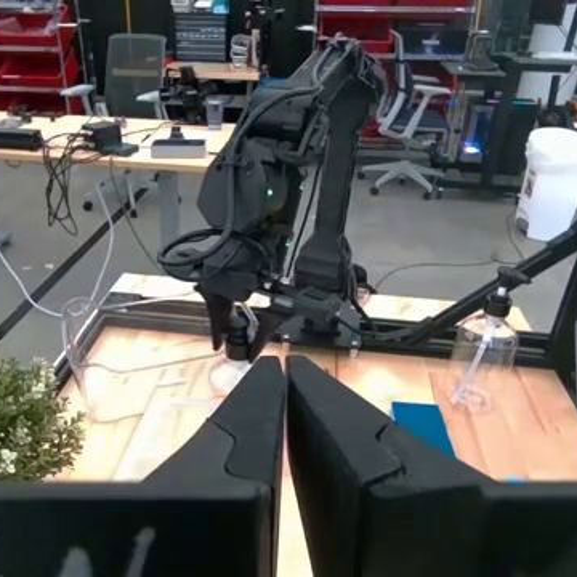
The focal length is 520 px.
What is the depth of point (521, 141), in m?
3.636
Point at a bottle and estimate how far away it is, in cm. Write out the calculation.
Position in the image: (484, 350)
Edge pixels: (471, 408), (503, 268)
Size in pixels = √((503 − 471)² + (408 − 268)²) = 144 px
Physical size ≈ 20.0 cm
Depth = focal length × physical size / size in pixels = 520 × 20.0 / 144 = 72.2 cm
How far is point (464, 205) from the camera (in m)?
3.711
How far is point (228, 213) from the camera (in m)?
0.480
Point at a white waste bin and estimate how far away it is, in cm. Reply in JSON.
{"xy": [566, 153], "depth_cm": 294.5}
